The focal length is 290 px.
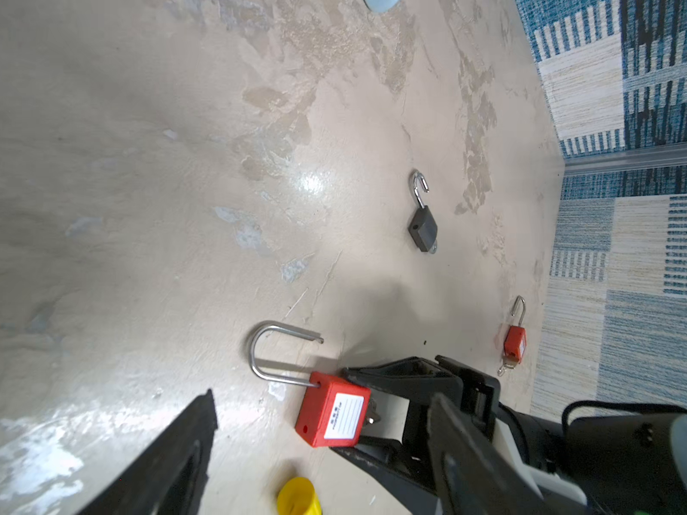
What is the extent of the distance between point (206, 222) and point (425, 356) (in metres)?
0.263

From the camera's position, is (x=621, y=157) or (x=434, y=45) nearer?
(x=434, y=45)

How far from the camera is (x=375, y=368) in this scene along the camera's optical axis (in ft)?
0.770

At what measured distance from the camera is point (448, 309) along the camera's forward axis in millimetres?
352

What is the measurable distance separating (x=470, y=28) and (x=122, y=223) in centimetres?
40.4

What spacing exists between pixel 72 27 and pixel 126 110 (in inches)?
1.19

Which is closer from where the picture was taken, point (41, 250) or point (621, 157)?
point (41, 250)

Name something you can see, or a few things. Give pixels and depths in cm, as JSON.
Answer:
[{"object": "small red padlock", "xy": [514, 341], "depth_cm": 51.1}, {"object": "grey padlock", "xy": [422, 228], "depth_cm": 27.0}]

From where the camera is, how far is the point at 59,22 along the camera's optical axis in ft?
0.321

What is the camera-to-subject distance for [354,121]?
0.214 metres

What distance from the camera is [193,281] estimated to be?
0.141m

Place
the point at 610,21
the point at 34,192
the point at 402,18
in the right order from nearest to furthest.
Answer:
the point at 34,192 → the point at 402,18 → the point at 610,21

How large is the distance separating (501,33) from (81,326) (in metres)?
0.541

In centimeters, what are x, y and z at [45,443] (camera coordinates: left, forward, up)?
(11.6, 10.5, -6.8)

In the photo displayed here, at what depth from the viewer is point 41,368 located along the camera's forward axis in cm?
10.3

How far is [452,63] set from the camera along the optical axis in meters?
0.315

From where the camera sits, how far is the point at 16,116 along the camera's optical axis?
0.302 feet

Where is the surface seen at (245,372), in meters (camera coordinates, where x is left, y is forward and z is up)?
(0.058, 0.166, -0.062)
